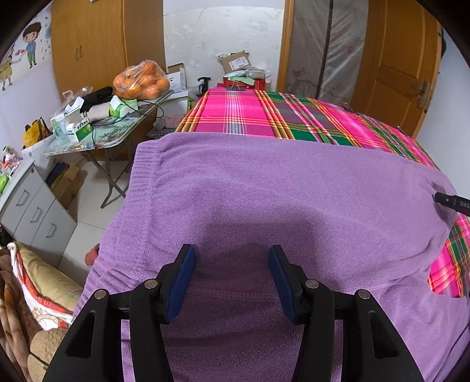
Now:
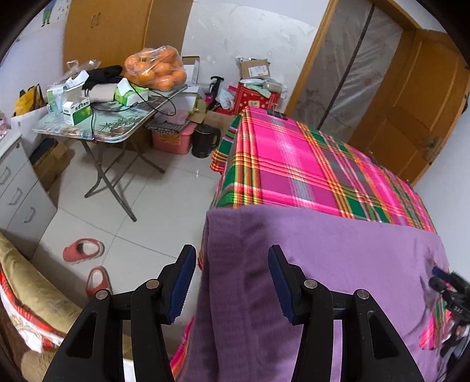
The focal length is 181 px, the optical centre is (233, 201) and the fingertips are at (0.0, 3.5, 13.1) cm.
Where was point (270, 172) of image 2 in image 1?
[207, 122]
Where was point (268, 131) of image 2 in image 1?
[220, 100]
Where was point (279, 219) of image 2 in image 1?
[195, 143]
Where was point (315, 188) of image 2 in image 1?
[252, 126]
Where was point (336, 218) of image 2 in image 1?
[265, 139]
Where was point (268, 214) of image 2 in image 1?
[183, 139]
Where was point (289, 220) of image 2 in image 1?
[207, 143]
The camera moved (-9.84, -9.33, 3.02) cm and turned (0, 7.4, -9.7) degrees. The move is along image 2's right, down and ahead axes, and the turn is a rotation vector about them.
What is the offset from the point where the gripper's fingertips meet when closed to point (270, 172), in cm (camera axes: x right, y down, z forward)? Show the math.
In image 1: (207, 122)
Lens distortion: small
Without the rotation = (207, 122) rotated by (0, -7.4, 9.7) degrees = (197, 115)
Disparity in x = 197 − 270 = -73 px
Pixels from centre = 197 − 233 = -36 px
Depth = (focal length × move right − pixels from centre × move ahead) ÷ disparity = (181 × (-9.84) − (-36) × 3.02) ÷ (-73) = (-1781.04 − (-108.72)) ÷ (-73) = -1672.32 ÷ (-73) = 22.9 cm
Right of the camera = (x − centre x) × depth ÷ focal length = (270 − 233) × 22.9 ÷ 181 = 4.7 cm
Down from the camera = (y − centre y) × depth ÷ focal length = (172 − 201) × 22.9 ÷ 181 = -3.7 cm
Offset = (right, down, depth) − fingertips = (4.7, -3.7, 22.9) − (0.0, 3.5, 13.1) = (4.7, -7.2, 9.8) cm
Between the fingers? no
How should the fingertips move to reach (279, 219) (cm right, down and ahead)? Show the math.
In image 1: (195, 143)
Lens distortion: small
Without the rotation = (195, 143) rotated by (0, -7.4, 9.7) degrees = (181, 133)
Disparity in x = 181 − 279 = -98 px
Pixels from centre = 181 − 233 = -52 px
Depth = (focal length × move right − pixels from centre × move ahead) ÷ disparity = (181 × (-9.84) − (-52) × 3.02) ÷ (-98) = (-1781.04 − (-157.04)) ÷ (-98) = -1624 ÷ (-98) = 16.6 cm
Right of the camera = (x − centre x) × depth ÷ focal length = (279 − 233) × 16.6 ÷ 181 = 4.2 cm
Down from the camera = (y − centre y) × depth ÷ focal length = (219 − 201) × 16.6 ÷ 181 = 1.7 cm
Offset = (right, down, depth) − fingertips = (4.2, 1.7, 16.6) − (0.0, 3.5, 13.1) = (4.2, -1.8, 3.5) cm
Between the fingers? no
